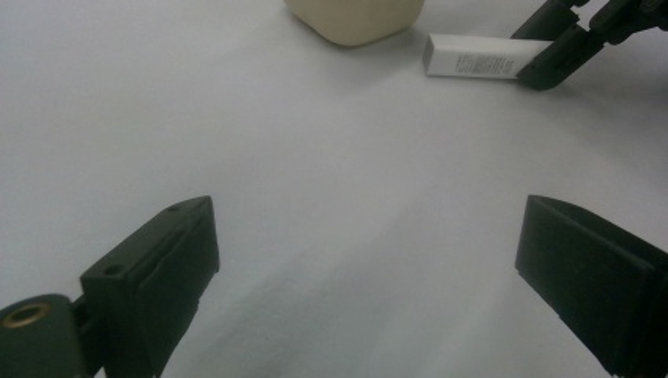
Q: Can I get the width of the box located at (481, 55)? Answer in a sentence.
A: To fit around the box located at (481, 55), the fingers should spread 2.4cm.
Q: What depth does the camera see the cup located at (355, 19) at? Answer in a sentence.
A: The photo places the cup located at (355, 19) at a depth of 20.3cm.
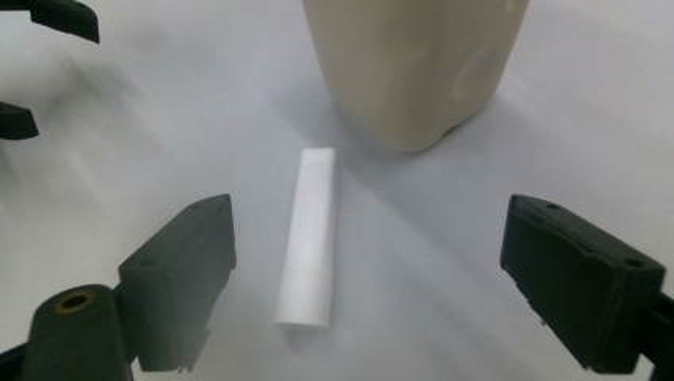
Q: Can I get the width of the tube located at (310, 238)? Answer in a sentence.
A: To fit around the tube located at (310, 238), the fingers should spread 2.1cm.
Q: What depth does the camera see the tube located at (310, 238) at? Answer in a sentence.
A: The photo places the tube located at (310, 238) at a depth of 15.7cm.
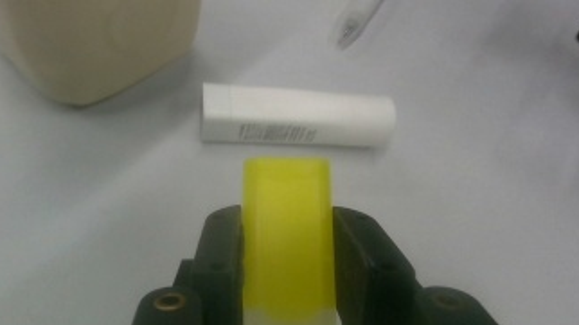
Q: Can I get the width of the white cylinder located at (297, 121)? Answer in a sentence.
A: To fit around the white cylinder located at (297, 121), the fingers should spread 2.4cm.
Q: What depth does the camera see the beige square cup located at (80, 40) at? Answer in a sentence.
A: The photo places the beige square cup located at (80, 40) at a depth of 13.5cm.
